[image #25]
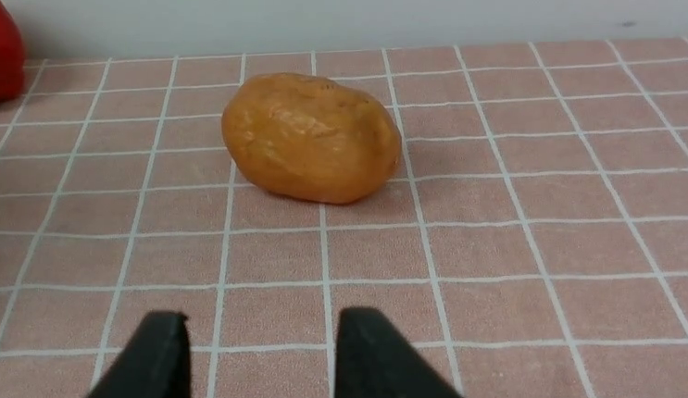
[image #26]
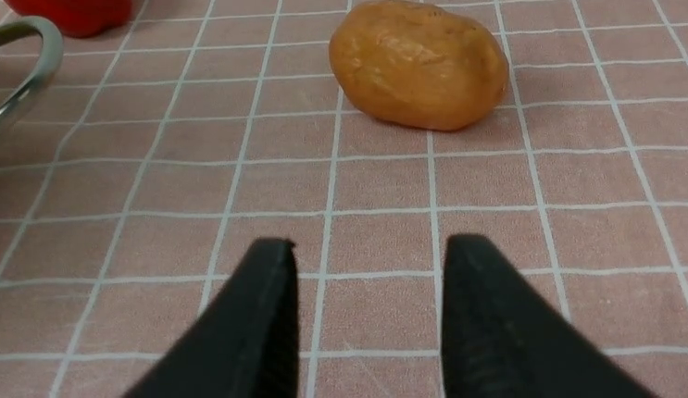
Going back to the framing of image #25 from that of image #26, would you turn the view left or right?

right

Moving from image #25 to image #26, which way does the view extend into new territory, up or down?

down

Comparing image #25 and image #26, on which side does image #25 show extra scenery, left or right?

right

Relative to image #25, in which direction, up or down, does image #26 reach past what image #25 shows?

down

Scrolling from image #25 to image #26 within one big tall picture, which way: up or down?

down

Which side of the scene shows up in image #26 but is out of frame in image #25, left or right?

left

